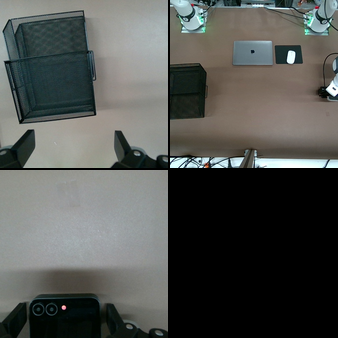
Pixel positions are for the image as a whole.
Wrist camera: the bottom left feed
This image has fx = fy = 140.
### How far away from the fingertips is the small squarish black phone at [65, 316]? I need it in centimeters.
3.0

